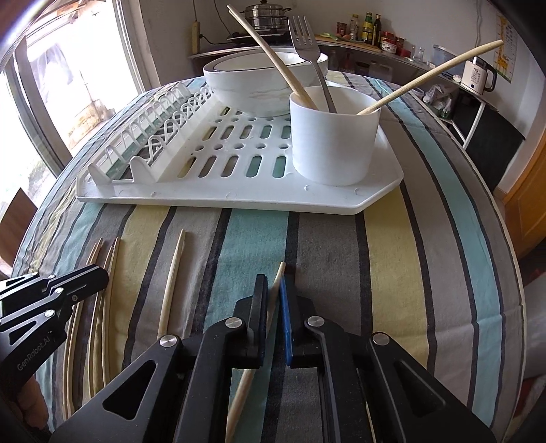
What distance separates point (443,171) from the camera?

18.1cm

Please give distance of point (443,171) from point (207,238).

26.3cm

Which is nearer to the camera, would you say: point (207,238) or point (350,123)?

point (350,123)

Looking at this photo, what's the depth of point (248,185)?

16.1cm

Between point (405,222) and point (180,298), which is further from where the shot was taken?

point (405,222)

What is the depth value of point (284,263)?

13.4cm

